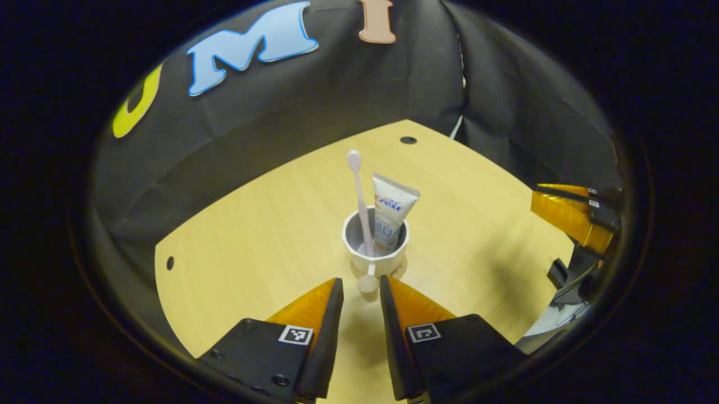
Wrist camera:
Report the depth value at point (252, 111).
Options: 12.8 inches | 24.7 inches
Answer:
12.8 inches
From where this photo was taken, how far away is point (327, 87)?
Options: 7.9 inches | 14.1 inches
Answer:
14.1 inches
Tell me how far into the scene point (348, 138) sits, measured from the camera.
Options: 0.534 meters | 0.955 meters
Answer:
0.534 meters
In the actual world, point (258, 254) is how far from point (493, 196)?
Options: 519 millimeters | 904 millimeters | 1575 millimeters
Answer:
519 millimeters
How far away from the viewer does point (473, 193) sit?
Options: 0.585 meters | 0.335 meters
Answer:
0.335 meters
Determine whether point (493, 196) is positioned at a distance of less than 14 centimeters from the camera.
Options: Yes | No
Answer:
No
